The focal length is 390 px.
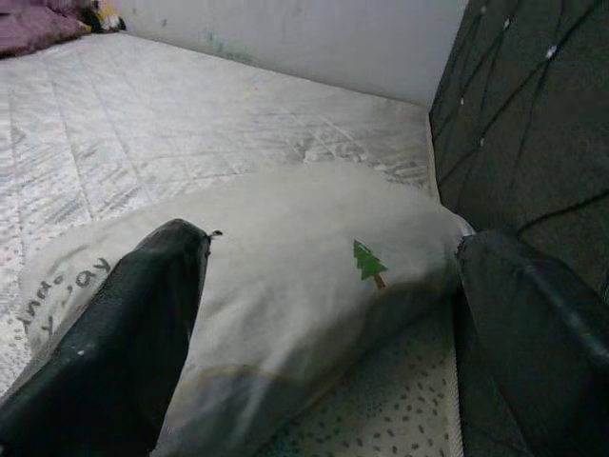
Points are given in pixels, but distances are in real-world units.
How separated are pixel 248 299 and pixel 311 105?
0.95 m

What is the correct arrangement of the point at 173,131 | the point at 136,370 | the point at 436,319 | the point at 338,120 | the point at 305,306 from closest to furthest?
1. the point at 136,370
2. the point at 305,306
3. the point at 436,319
4. the point at 173,131
5. the point at 338,120

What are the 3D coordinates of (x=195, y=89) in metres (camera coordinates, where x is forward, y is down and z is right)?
(1.140, -0.397, -0.324)

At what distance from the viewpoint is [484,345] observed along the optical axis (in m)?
0.09

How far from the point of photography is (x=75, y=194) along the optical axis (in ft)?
2.21

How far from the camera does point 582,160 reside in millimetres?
371

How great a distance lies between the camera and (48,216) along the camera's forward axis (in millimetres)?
621

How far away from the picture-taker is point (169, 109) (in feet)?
3.29

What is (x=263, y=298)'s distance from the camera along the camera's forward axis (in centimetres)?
36.0

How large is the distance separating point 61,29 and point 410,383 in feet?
4.81

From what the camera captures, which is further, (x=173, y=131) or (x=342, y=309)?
(x=173, y=131)

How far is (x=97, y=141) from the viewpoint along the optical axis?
82.4cm

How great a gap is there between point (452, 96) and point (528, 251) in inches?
41.28

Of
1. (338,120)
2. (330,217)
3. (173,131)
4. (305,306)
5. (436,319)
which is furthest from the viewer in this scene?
(338,120)

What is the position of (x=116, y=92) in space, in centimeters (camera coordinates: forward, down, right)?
(102.9, -35.2, -50.3)

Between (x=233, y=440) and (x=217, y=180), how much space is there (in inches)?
21.84

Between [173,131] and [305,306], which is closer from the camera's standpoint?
[305,306]

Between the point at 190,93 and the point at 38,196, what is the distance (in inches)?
22.58

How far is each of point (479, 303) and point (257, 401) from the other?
0.27 meters

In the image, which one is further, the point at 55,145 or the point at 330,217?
the point at 55,145

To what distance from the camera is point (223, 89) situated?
1.18 m

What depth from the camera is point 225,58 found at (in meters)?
1.44

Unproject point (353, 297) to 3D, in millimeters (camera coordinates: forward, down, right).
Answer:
(389, 73, 48)
